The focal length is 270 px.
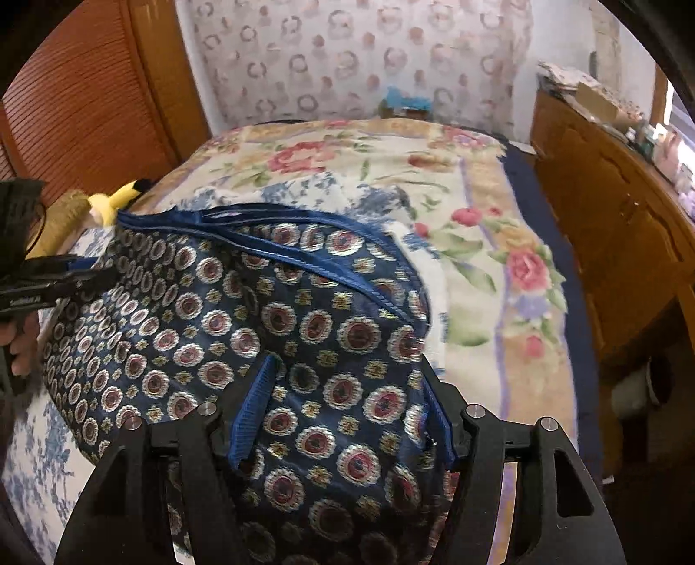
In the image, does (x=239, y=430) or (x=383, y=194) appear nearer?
(x=239, y=430)

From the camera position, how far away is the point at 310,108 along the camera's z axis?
1581 mm

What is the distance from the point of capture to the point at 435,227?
1.909 feet

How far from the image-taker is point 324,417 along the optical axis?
9.8 centimetres

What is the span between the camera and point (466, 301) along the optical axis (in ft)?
1.484

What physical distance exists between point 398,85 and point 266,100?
3.099 feet

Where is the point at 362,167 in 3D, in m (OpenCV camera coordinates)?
(0.071, -0.379, 0.786)

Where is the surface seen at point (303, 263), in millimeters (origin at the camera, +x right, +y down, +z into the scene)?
(-17, -11, 122)

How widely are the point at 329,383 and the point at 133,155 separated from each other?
1.298 m

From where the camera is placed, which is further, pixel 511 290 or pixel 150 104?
pixel 150 104

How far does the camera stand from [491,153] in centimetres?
81.9

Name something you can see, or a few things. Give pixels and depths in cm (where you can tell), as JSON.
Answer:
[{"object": "wooden louvre door", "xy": [87, 95]}, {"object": "yellow plush toy", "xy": [113, 199]}, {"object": "rose-print blanket", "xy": [500, 243], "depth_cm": 52.8}]

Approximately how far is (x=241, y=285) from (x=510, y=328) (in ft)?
1.486

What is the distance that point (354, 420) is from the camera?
0.094m

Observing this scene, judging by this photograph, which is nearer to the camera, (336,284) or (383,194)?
(336,284)

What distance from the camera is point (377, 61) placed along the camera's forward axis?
122.8 cm

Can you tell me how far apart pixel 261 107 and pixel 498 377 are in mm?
2134

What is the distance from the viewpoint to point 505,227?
55.8cm
